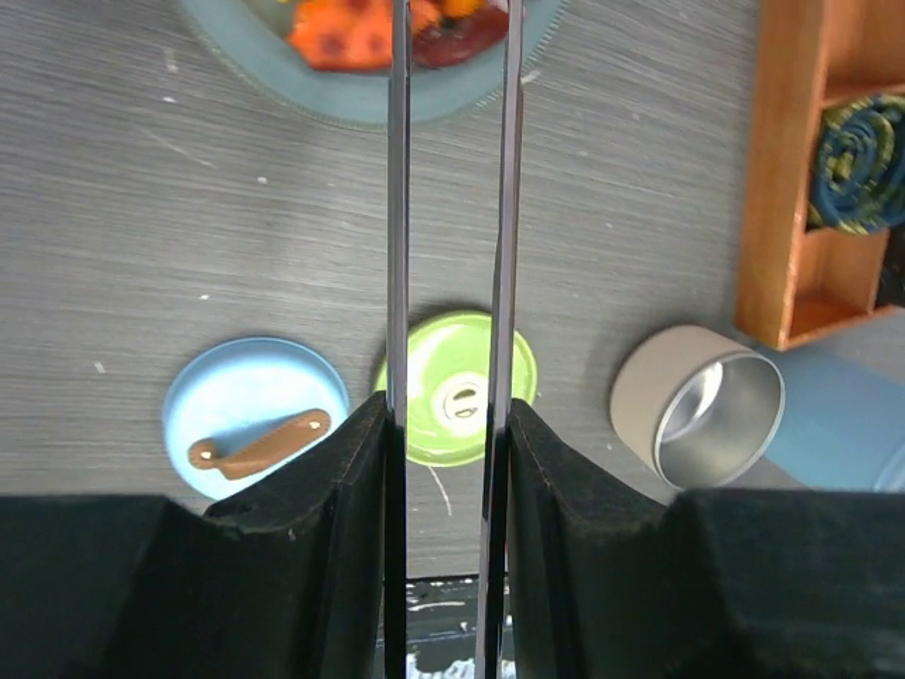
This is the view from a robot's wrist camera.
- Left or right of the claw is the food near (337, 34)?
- Left.
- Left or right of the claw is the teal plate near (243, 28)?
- Left.
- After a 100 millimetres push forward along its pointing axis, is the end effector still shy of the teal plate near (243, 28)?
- Yes.
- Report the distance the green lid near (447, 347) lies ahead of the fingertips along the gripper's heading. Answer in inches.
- Approx. 5.7 inches.
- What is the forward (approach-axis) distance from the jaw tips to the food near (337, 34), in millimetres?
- Approx. 191 millimetres.
